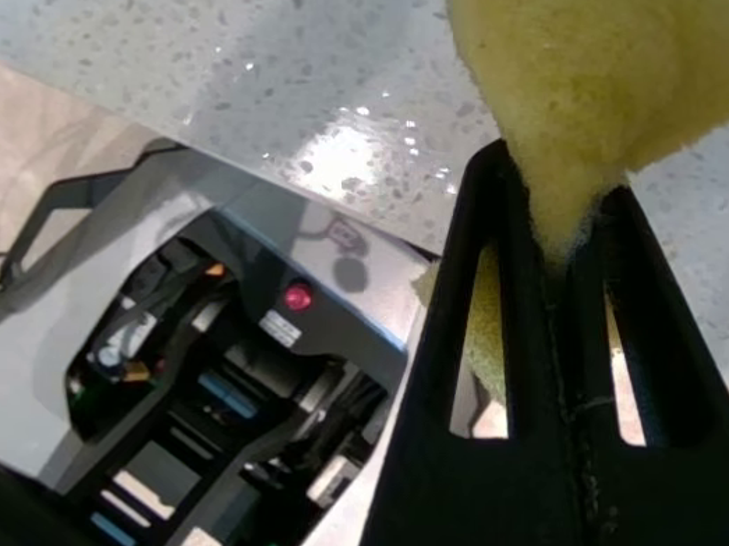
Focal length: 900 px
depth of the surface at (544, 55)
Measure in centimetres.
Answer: 9.9 cm.
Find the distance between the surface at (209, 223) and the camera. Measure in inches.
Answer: 40.3 in.
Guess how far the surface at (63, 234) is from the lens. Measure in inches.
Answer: 42.5 in.
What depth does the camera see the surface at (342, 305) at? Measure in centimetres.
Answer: 98.7 cm.
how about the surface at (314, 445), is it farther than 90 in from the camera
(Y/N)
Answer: N.
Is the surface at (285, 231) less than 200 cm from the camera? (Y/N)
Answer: Y.
